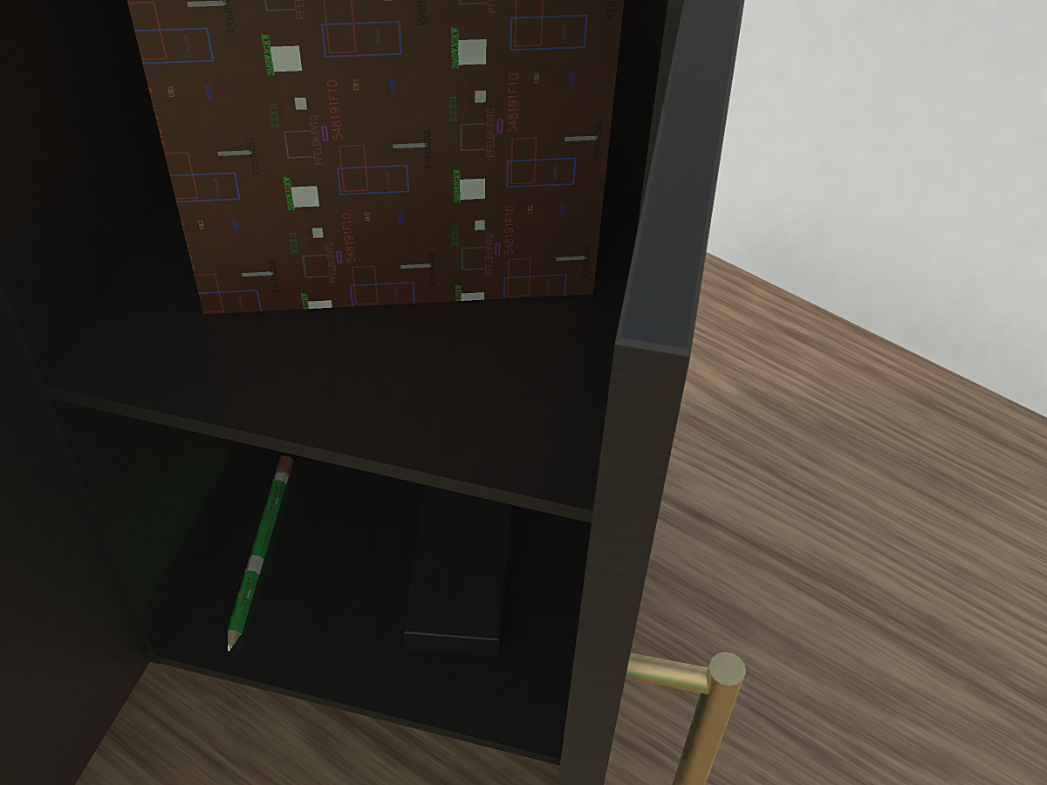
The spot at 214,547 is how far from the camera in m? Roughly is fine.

The depth is 0.76m.

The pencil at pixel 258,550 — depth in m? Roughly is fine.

I'd say 0.75m.

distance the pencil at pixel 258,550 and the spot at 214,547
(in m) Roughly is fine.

Best guess: 0.03m.

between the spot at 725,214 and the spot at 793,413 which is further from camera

That's the spot at 725,214.

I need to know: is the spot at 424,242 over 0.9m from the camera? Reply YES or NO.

NO

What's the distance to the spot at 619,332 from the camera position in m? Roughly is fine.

0.24m, roughly.

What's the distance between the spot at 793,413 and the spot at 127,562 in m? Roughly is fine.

Estimated: 0.43m.

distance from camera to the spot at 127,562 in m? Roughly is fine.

The spot at 127,562 sits about 0.65m away.

